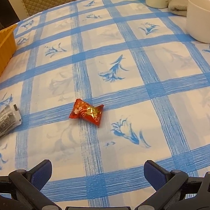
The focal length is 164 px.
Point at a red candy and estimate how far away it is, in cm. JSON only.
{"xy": [87, 111], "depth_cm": 21.9}
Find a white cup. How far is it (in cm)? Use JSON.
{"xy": [205, 22], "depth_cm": 21.6}
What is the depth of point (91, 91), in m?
0.257
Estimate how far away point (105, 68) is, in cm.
27.4
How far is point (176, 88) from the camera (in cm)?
22.7
